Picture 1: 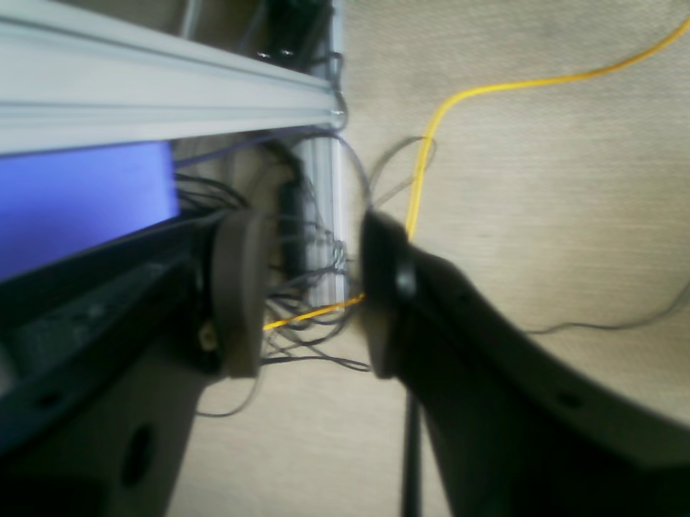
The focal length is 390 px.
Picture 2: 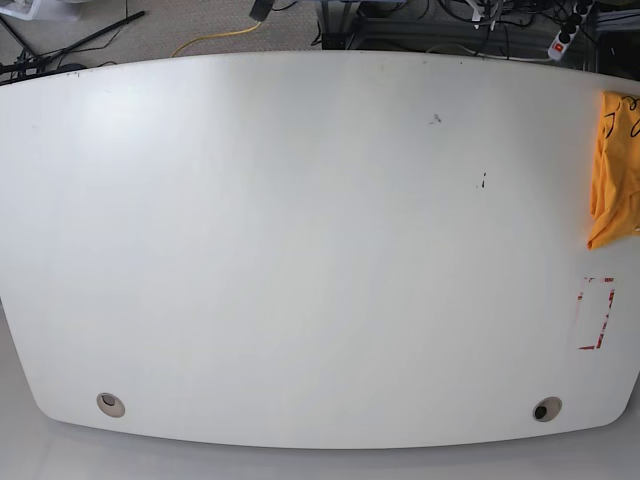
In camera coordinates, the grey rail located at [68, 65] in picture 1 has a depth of 6 inches.
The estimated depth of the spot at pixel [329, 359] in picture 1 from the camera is 28 inches.
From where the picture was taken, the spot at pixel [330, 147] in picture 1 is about 23 inches away.
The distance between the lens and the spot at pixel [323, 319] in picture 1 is 27 inches.
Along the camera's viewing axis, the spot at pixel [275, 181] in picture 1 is 25 inches out.
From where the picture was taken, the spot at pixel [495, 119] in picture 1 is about 22 inches away.
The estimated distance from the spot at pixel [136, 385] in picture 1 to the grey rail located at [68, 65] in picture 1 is 6 inches.
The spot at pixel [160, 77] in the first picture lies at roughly 8 inches from the camera.
